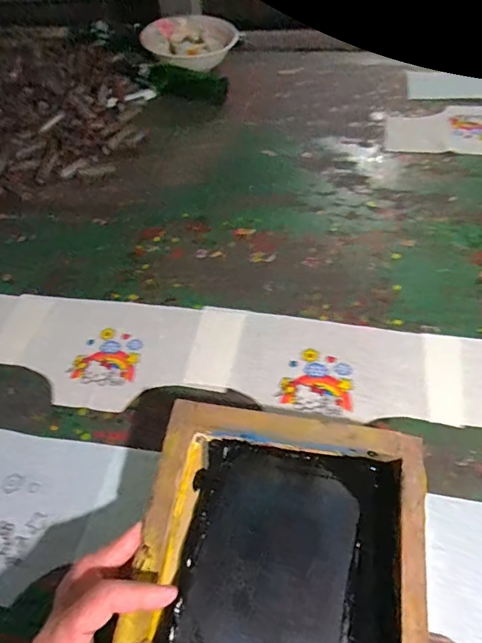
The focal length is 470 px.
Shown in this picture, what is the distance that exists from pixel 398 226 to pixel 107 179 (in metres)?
0.467

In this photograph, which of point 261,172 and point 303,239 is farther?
point 261,172

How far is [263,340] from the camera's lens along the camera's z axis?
0.563 metres

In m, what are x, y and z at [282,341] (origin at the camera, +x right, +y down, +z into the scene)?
(0.050, 0.024, 0.560)

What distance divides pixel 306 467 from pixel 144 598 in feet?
0.586

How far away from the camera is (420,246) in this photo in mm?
636

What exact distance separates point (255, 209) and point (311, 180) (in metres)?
0.107

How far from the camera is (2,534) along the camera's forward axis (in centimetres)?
44.7

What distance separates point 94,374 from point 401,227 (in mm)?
455

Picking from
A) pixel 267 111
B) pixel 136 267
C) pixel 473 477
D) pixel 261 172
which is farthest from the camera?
pixel 267 111

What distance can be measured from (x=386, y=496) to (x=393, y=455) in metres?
0.038

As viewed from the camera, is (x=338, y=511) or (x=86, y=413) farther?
(x=86, y=413)

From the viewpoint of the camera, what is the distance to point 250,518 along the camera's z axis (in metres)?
0.424

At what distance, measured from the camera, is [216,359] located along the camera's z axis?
0.552 meters

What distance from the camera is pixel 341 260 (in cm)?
64.1

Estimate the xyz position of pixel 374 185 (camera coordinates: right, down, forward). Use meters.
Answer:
(0.205, -0.210, 0.728)

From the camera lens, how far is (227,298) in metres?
0.604

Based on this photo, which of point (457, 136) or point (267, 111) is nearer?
point (457, 136)

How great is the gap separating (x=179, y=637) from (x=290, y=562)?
10.7 centimetres

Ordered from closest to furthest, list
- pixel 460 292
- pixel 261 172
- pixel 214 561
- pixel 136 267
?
1. pixel 214 561
2. pixel 460 292
3. pixel 136 267
4. pixel 261 172

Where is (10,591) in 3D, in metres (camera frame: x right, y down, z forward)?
(-0.205, 0.239, 0.418)

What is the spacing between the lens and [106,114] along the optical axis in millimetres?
876

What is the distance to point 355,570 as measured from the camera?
397mm
